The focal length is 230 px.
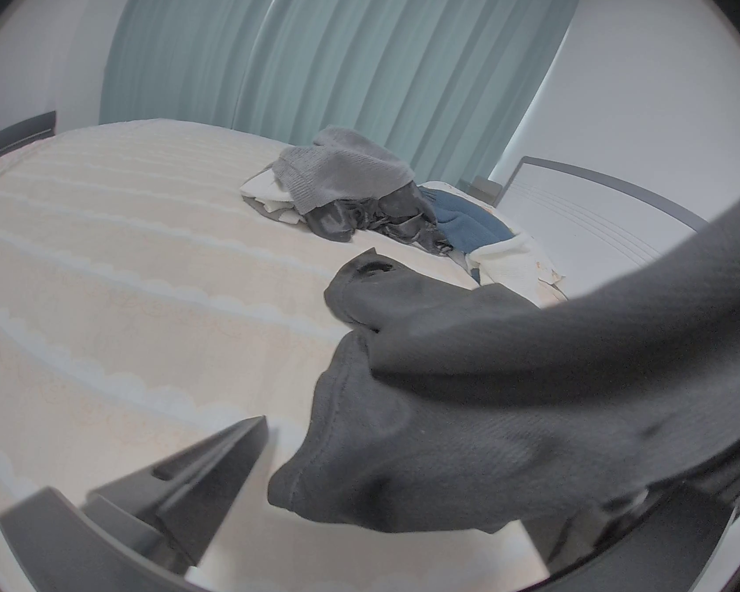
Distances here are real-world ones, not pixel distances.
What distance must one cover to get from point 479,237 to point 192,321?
0.40m

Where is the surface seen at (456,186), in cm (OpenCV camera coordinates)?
(59.8, -76.4, 145.1)

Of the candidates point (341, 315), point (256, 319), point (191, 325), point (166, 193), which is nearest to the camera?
point (191, 325)

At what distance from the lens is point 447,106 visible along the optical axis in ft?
3.66

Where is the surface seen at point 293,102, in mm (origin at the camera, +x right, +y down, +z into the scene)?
(-454, -1187, 1108)

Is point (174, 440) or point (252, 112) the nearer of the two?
point (174, 440)

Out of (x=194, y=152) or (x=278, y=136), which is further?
(x=278, y=136)

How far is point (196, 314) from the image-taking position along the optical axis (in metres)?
0.13

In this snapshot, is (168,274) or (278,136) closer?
(168,274)

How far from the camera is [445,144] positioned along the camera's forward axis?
127.3cm

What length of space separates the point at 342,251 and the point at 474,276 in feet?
0.81

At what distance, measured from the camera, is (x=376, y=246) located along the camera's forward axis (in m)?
0.32

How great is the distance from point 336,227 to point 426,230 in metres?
0.18

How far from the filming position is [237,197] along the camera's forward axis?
0.28 metres

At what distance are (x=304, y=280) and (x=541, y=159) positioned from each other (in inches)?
49.45

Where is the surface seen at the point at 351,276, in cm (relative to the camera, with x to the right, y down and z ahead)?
(-1.5, -1.7, 19.6)

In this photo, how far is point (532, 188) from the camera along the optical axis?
0.86 m

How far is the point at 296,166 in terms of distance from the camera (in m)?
0.23

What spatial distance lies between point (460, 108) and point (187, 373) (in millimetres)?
1704

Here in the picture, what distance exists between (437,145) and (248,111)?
1.23 meters

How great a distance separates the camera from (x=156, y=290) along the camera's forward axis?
12.5 centimetres

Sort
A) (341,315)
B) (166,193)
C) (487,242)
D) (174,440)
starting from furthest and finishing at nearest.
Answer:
(487,242) → (166,193) → (341,315) → (174,440)

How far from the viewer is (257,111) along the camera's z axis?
112.2 centimetres
